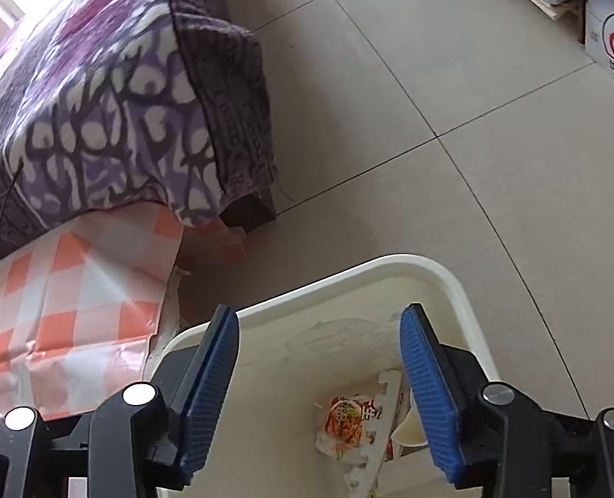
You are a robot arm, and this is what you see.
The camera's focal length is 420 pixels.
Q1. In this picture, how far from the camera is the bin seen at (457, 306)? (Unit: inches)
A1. Looks like 8.7 inches.

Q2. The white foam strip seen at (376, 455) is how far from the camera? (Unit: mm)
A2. Around 408 millimeters.

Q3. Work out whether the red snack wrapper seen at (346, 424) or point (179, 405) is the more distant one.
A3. Looks like the red snack wrapper seen at (346, 424).

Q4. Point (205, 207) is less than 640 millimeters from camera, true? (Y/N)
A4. Y.

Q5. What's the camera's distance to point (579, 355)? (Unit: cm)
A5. Roughly 39.0 centimeters.

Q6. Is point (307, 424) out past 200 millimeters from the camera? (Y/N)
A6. Y.

